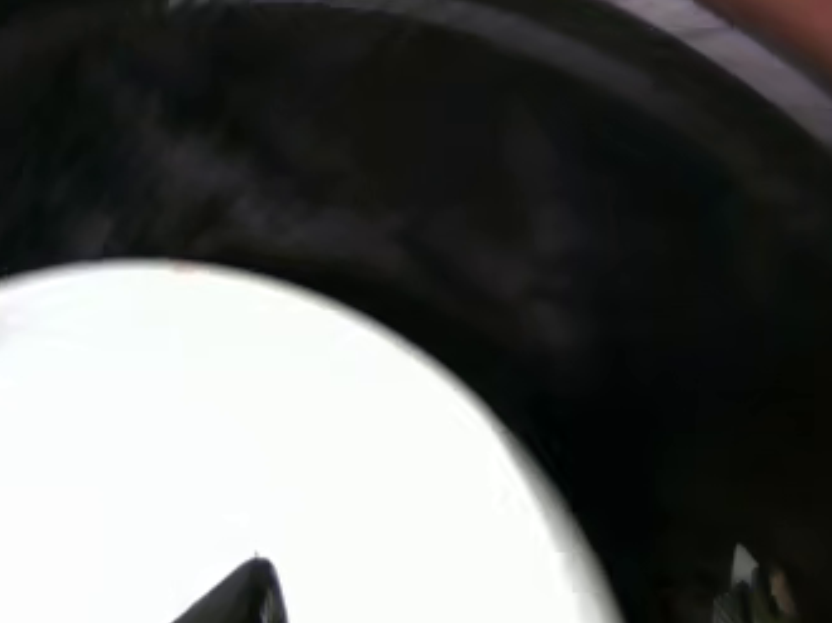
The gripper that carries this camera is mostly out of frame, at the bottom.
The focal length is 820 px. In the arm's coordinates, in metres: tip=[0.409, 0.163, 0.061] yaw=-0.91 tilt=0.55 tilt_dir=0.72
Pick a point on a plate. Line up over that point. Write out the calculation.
Plate: pixel (142, 525)
Spot straight below the gripper: (496, 534)
Gap right in the picture ≈ -0.070 m
Gap up in the picture ≈ 0.001 m
Picture right, in the arm's axes = (cos(yaw), sin(yaw)) = (cos(-0.91), sin(-0.91)) = (0.614, -0.790)
Picture up, in the arm's axes = (-sin(yaw), cos(yaw)) = (0.790, 0.614)
Move = gap right × picture right + gap up × picture up = -0.070 × (0.614, -0.790) + 0.001 × (0.790, 0.614) = (-0.042, 0.056) m
Target = tip + move = (0.409, 0.163) + (-0.042, 0.056) = (0.367, 0.219) m
Length of the move = √((-0.042)² + 0.056²) = 0.070 m
Lined up before moving (within 0.02 m)? 0.070 ≥ 0.02, so no
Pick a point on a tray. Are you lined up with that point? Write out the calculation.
Tray: pixel (767, 321)
Spot straight below the gripper: (496, 534)
Gap right in the picture ≈ 0.055 m
Gap up in the picture ≈ 0.042 m
Picture right, in the arm's axes = (cos(yaw), sin(yaw)) = (cos(-0.91), sin(-0.91)) = (0.614, -0.790)
Picture up, in the arm's axes = (-sin(yaw), cos(yaw)) = (0.790, 0.614)
Move = gap right × picture right + gap up × picture up = 0.055 × (0.614, -0.790) + 0.042 × (0.790, 0.614) = (0.067, -0.018) m
Target = tip + move = (0.409, 0.163) + (0.067, -0.018) = (0.476, 0.145) m
Length of the move = √(0.067² + (-0.018)²) = 0.069 m
Lined up (within 0.02 m)? 0.069 ≥ 0.02, so no
